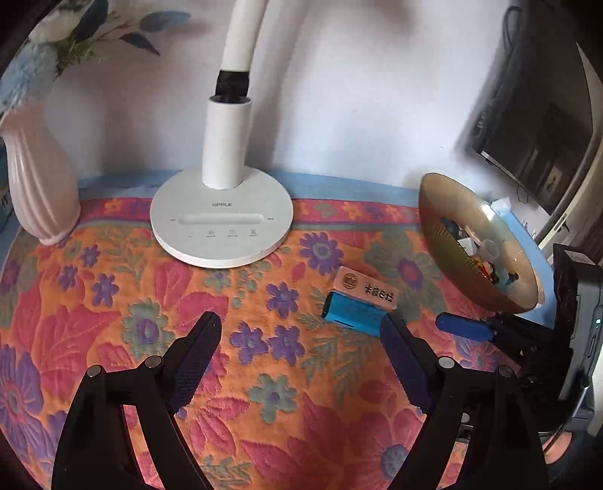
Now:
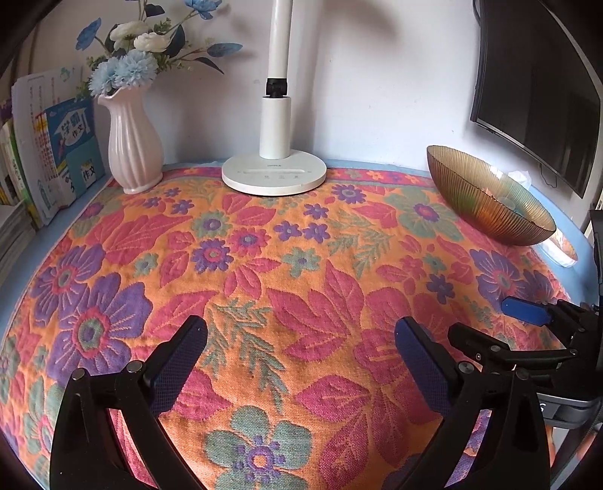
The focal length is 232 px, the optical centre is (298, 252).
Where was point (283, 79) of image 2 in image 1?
[244, 73]
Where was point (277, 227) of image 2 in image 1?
[234, 336]
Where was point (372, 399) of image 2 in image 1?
out of view
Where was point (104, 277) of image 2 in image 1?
[53, 413]
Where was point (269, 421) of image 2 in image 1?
out of view
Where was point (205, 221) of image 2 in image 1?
[137, 322]
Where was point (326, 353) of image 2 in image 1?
out of view
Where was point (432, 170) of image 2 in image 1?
[426, 221]
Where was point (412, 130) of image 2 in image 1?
[398, 144]
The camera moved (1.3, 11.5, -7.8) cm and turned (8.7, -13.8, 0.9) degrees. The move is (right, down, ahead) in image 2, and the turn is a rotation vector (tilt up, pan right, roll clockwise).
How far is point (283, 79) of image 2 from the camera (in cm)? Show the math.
In image 1: (244, 73)
Lens distortion: too large to triangulate
Depth ≈ 27.0 cm
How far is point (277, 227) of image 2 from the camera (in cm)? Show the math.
In image 1: (234, 336)
Lens distortion: too large to triangulate
Depth ≈ 23.6 cm
